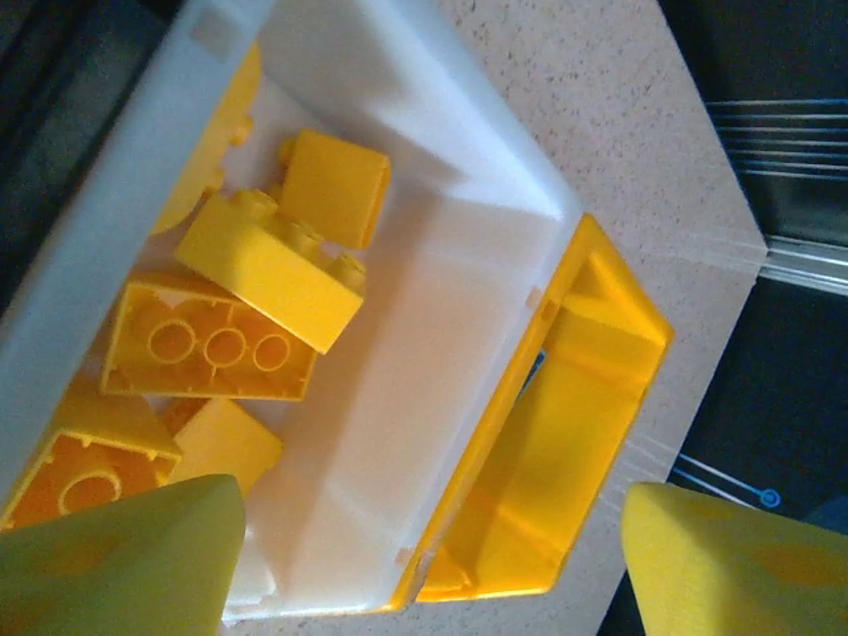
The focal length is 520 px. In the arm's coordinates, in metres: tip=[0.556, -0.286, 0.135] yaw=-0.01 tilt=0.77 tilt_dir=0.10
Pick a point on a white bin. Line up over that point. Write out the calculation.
White bin: at (452, 266)
Where the gripper would land: (221, 347)
Offset right in the picture ≈ 0.076 m
Offset up in the picture ≈ 0.013 m
Picture right, in the arm's axes = (cos(yaw), sin(yaw)) = (cos(-0.01), sin(-0.01)) = (1.000, -0.010)
Picture up, in the arm's axes = (-sin(yaw), cos(yaw)) = (0.010, 1.000)
Move = offset right × picture right + offset up × picture up = 0.076 × (1.000, -0.010) + 0.013 × (0.010, 1.000) = (0.076, 0.012) m
New position = tip + move = (0.556, -0.286) + (0.076, 0.012) = (0.632, -0.274) m
Length of the move = √(0.076² + 0.012²) = 0.077 m
Lined up already (within 0.02 m)? 0.077 ≥ 0.02, so no
